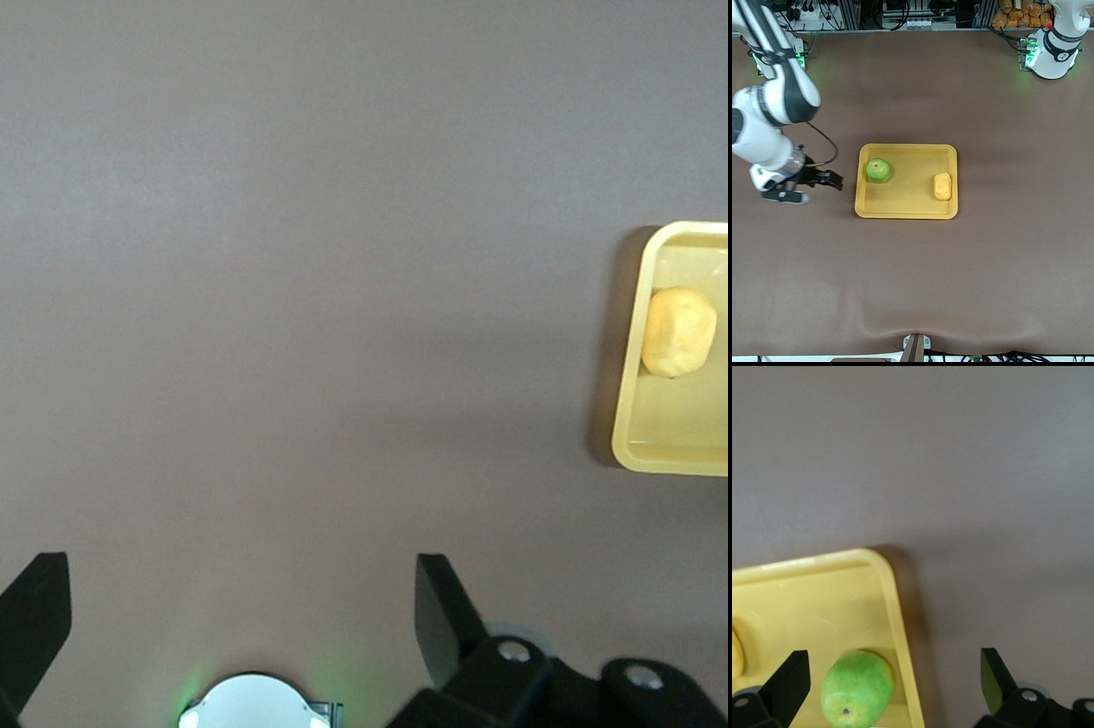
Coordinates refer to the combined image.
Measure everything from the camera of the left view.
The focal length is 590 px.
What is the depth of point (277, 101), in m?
0.58
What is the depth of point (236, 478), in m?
0.66
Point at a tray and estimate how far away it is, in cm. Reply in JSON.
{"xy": [701, 455], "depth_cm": 62.3}
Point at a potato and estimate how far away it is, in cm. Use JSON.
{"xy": [680, 331], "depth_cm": 57.1}
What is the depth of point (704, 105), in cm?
56.5
